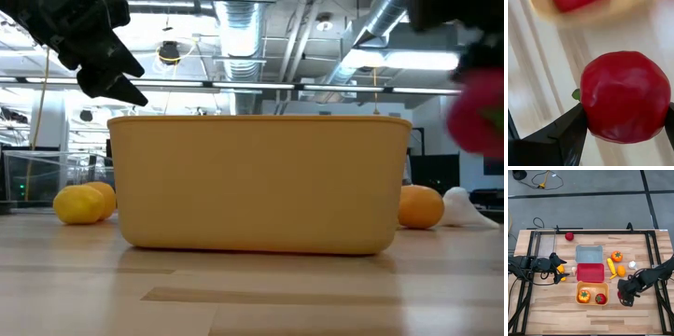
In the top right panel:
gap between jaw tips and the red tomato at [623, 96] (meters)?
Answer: Around 0.027 meters
